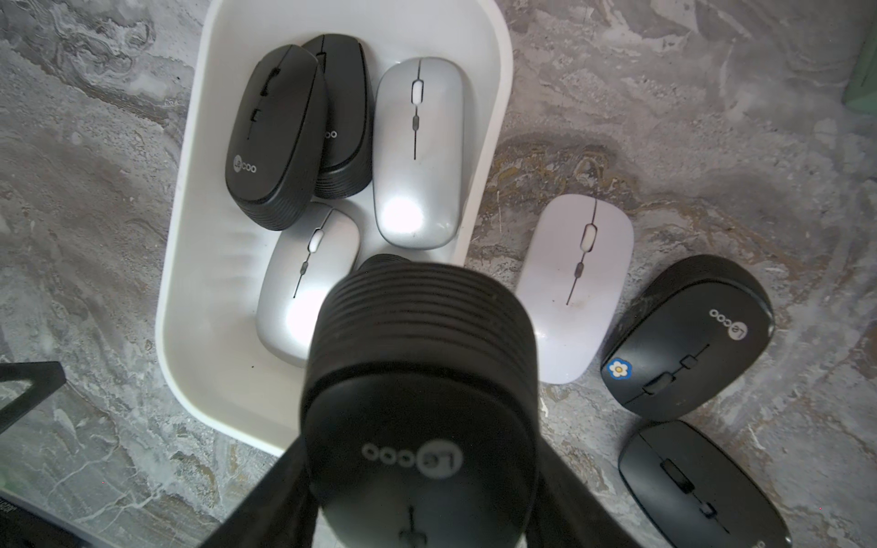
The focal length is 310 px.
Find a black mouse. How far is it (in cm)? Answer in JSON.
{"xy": [689, 335], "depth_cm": 16.8}
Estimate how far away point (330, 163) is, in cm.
19.1
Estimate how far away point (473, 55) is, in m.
0.17
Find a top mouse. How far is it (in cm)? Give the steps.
Location: (275, 145)
Endpoints: (233, 127), (322, 145)
Size in the image = sqrt((322 - 233)^2 + (145 - 127)^2) = 91 px
Real size ≈ 4.9 cm
Depth = focal length * real size / size in the image = 310 * 4.9 / 91 = 16.7 cm
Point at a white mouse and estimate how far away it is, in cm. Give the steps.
Location: (318, 246)
Endpoints: (267, 348), (336, 210)
Size in the image = sqrt((336 - 267)^2 + (348 - 210)^2) = 154 px
Real size ≈ 10.8 cm
Depth = focal length * real size / size in the image = 310 * 10.8 / 154 = 21.7 cm
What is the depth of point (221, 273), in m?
0.21
